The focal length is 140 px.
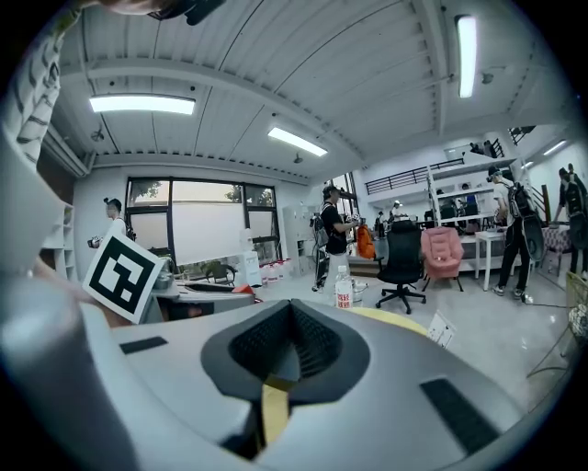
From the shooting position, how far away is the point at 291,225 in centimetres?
350.2

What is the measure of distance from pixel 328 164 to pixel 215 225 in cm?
331.1

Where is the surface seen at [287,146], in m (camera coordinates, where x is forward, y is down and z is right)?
(2.615, -1.799, -0.131)

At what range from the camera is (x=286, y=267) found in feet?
10.298

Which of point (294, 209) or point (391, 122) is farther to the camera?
point (294, 209)

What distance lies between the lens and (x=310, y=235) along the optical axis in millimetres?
3716

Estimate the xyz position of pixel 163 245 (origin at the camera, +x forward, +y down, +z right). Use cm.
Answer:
(216.7, 24.0, -257.9)

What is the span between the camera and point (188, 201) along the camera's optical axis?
2.538m

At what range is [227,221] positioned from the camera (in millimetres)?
3085

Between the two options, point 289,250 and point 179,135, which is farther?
point 289,250

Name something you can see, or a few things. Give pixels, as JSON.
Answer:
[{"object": "water bottle", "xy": [344, 288]}]

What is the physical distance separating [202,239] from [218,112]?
7.851ft

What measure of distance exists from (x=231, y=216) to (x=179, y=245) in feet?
4.295

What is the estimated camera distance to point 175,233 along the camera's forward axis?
7.577ft

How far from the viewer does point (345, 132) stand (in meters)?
2.237

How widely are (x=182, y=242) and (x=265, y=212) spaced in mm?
2195

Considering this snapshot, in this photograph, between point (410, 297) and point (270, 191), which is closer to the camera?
point (410, 297)

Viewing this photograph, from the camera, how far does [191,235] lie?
2.533m
